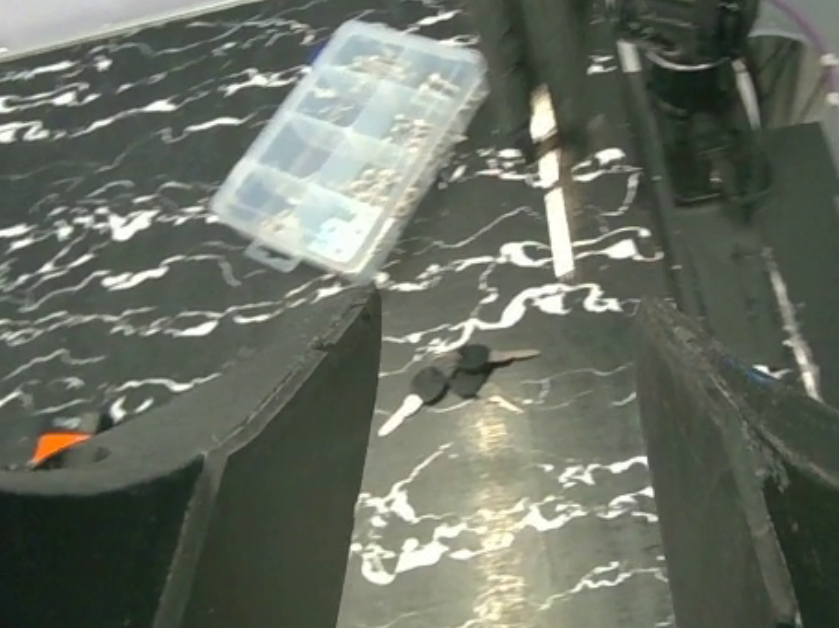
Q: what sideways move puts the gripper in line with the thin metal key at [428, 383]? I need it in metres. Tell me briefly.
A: 0.054 metres left or so.
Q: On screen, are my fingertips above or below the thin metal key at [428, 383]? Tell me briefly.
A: In the image, the fingertips are above the thin metal key at [428, 383].
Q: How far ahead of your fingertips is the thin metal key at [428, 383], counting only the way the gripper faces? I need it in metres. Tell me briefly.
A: Approx. 0.168 metres.
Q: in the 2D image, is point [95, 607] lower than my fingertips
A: Yes.
